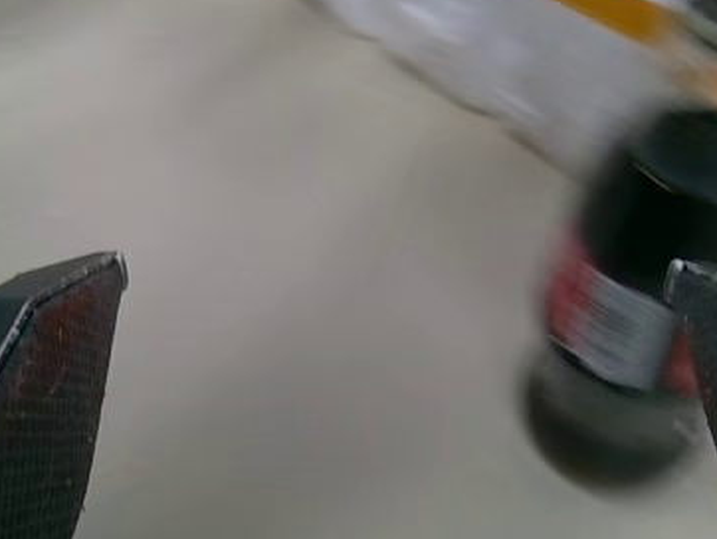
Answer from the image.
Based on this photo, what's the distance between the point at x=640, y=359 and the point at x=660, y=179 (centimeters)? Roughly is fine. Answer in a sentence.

The actual distance between the point at x=640, y=359 and the point at x=660, y=179 is close to 5 cm.

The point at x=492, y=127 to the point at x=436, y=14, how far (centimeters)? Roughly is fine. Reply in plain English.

Straight-line distance, the point at x=492, y=127 to the point at x=436, y=14: 6 cm.

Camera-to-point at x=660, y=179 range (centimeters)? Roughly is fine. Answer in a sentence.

In this image, the depth of the point at x=660, y=179 is roughly 17 cm.

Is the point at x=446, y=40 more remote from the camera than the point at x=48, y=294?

yes

